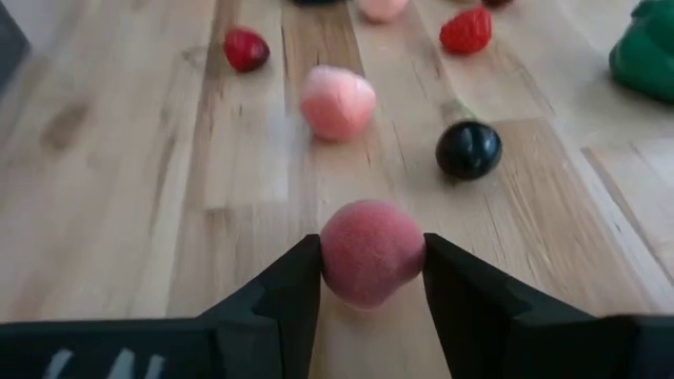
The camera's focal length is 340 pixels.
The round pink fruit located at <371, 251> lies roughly 0.4 inches from the fingertips.
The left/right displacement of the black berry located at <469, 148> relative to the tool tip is 1.5 inches to the right.
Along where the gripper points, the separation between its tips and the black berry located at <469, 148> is 1.3 inches.
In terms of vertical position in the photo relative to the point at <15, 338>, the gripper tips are further up.
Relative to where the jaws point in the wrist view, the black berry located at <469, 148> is 1.0 inches up.
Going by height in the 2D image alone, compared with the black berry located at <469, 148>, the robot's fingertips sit lower.
